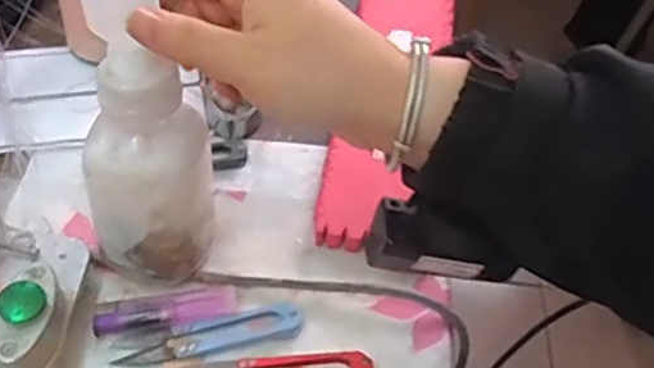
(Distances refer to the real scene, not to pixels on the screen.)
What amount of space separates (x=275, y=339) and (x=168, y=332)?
0.188ft

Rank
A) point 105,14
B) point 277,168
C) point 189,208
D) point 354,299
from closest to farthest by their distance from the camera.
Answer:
point 105,14
point 189,208
point 354,299
point 277,168

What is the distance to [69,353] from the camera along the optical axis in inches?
14.75

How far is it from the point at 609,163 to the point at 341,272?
0.531ft

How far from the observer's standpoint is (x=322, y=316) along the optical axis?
16.35 inches

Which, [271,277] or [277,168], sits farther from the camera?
[277,168]

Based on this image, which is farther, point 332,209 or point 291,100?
point 332,209

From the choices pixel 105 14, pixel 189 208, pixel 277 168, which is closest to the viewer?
pixel 105 14

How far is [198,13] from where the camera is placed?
36.9 cm

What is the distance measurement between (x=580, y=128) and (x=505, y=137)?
1.11 inches

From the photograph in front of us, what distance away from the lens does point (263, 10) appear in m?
0.333

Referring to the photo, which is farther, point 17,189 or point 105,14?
point 17,189

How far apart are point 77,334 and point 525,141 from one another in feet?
0.795

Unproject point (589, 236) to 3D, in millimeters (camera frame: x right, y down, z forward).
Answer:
(107, 23, 331)

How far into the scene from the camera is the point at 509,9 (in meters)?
2.316

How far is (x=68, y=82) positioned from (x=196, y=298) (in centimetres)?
21.2

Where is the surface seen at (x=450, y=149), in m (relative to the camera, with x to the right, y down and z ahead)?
(0.051, -0.014, 0.332)

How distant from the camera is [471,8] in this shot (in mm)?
2281

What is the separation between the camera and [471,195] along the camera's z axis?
34.3 centimetres

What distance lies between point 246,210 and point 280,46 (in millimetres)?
154

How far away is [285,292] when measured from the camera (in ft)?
1.381

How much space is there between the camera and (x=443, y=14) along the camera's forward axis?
0.597m

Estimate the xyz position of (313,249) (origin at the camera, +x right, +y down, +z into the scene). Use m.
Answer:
(-0.009, 0.039, 0.444)
